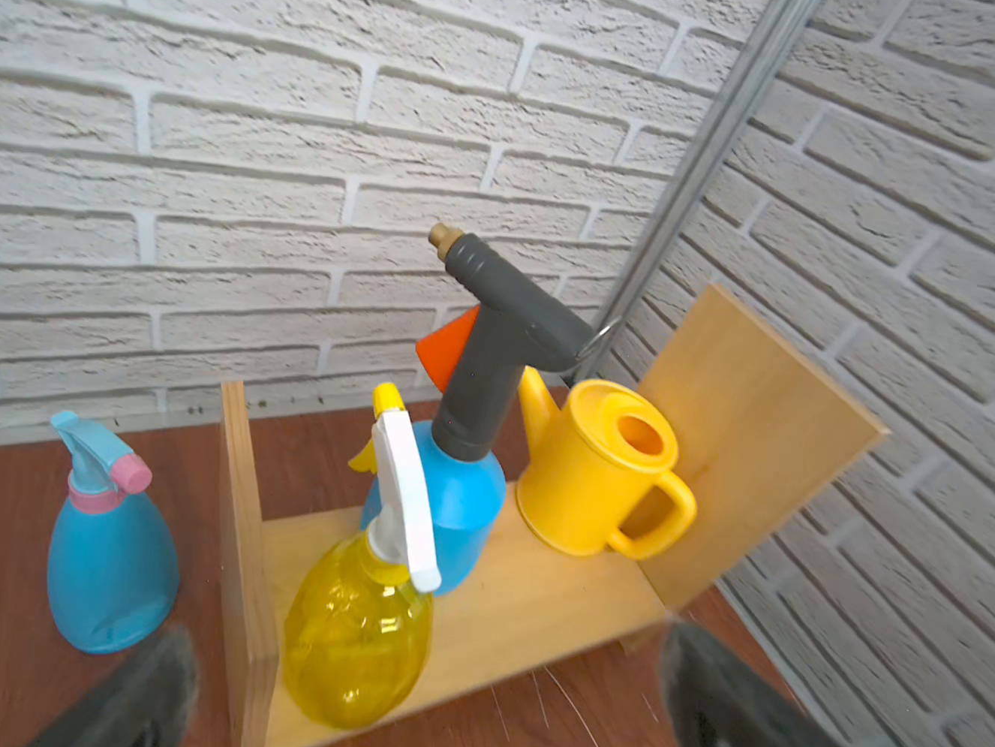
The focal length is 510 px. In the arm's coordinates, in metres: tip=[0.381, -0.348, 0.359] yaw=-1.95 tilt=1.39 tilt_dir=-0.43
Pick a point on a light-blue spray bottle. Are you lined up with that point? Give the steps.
Light-blue spray bottle: at (114, 564)
Where the gripper would land if lowered vertically: below the picture
Gap right in the picture ~ -0.142 m
Gap up in the picture ~ 0.140 m
Picture right, in the arm's axes = (cos(yaw), sin(yaw)) = (cos(-1.95), sin(-1.95)) = (-0.370, -0.929)
Picture up, in the arm's axes = (-sin(yaw), cos(yaw)) = (0.929, -0.370)
Move = gap right * picture right + gap up * picture up = -0.142 * (-0.370, -0.929) + 0.140 * (0.929, -0.370) = (0.183, 0.080) m
New position = tip + move = (0.381, -0.348) + (0.183, 0.080) = (0.564, -0.268) m
Distance to move = sqrt(0.183**2 + 0.080**2) = 0.200 m
Lined up (within 0.02 m)? 0.200 >= 0.02, so no
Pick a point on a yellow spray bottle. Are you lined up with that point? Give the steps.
Yellow spray bottle: at (358, 636)
Where the gripper would land if lowered vertically: below the picture
Gap right in the picture ~ 0.012 m
Gap up in the picture ~ 0.086 m
Picture right, in the arm's axes = (cos(yaw), sin(yaw)) = (cos(-1.95), sin(-1.95)) = (-0.370, -0.929)
Picture up, in the arm's axes = (-sin(yaw), cos(yaw)) = (0.929, -0.370)
Move = gap right * picture right + gap up * picture up = 0.012 * (-0.370, -0.929) + 0.086 * (0.929, -0.370) = (0.075, -0.043) m
New position = tip + move = (0.381, -0.348) + (0.075, -0.043) = (0.456, -0.391) m
Distance to move = sqrt(0.075**2 + (-0.043)**2) = 0.086 m
Lined up (within 0.02 m)? 0.086 >= 0.02, so no
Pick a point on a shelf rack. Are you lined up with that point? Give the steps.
Shelf rack: at (542, 621)
Where the gripper would land if lowered vertically: below the picture
Gap right in the picture ~ 0.168 m
Gap up in the picture ~ 0.154 m
Picture right, in the arm's axes = (cos(yaw), sin(yaw)) = (cos(-1.95), sin(-1.95)) = (-0.370, -0.929)
Picture up, in the arm's axes = (-sin(yaw), cos(yaw)) = (0.929, -0.370)
Move = gap right * picture right + gap up * picture up = 0.168 * (-0.370, -0.929) + 0.154 * (0.929, -0.370) = (0.081, -0.213) m
New position = tip + move = (0.381, -0.348) + (0.081, -0.213) = (0.462, -0.561) m
Distance to move = sqrt(0.081**2 + (-0.213)**2) = 0.228 m
Lined up (within 0.02 m)? 0.228 >= 0.02, so no
